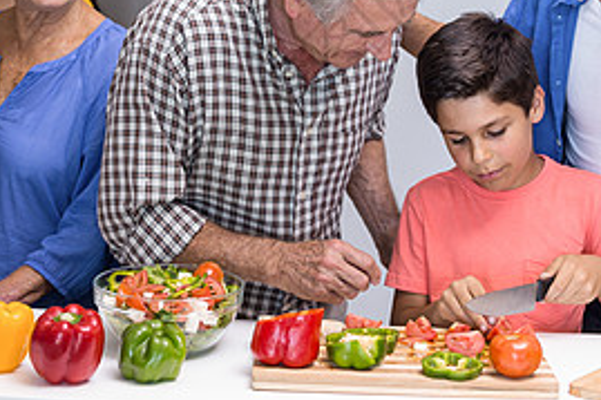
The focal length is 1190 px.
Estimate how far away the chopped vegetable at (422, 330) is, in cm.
169.4
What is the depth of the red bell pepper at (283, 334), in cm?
155.5
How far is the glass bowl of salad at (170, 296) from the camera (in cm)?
162.1
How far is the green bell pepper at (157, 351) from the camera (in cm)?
150.7
